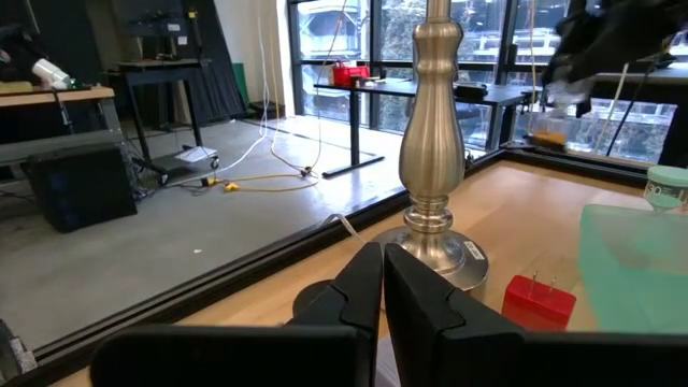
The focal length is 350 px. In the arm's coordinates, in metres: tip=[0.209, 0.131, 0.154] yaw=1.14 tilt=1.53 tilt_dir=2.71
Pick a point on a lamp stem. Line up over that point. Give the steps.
Lamp stem: at (432, 128)
Going straight down, the gripper lands: below the picture
Offset right in the picture: about 0.062 m
Offset up in the picture: about 0.200 m
Picture right, in the arm's axes = (cos(yaw), sin(yaw)) = (cos(1.14), sin(1.14)) = (0.418, 0.909)
Picture up, in the arm's axes = (-sin(yaw), cos(yaw)) = (-0.909, 0.418)
Move = offset right * picture right + offset up * picture up = 0.062 * (0.418, 0.909) + 0.200 * (-0.909, 0.418) = (-0.156, 0.140) m
Target = tip + move = (0.209, 0.131) + (-0.156, 0.140) = (0.053, 0.271) m
Length of the move = sqrt((-0.156)^2 + 0.140^2) = 0.210 m
Lined up to begin with (within 0.02 m)? 0.210 >= 0.02, so no
